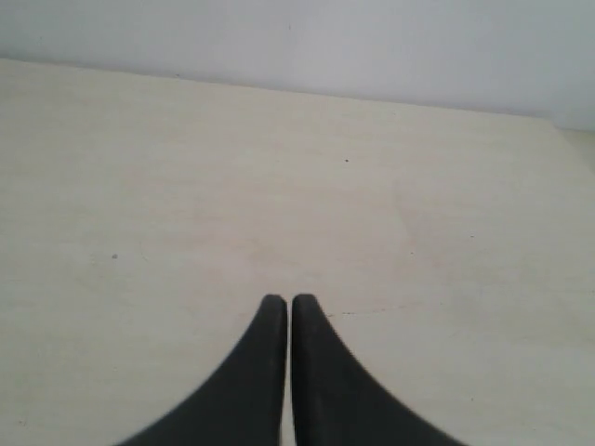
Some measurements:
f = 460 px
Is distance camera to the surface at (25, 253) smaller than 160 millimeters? no
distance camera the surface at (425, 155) ~54.8 centimeters
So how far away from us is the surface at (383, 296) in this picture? ~35.4 centimeters
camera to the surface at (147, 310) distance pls ~32.0 centimeters
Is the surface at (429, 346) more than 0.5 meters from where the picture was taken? no
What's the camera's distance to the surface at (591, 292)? ~38.5 centimeters
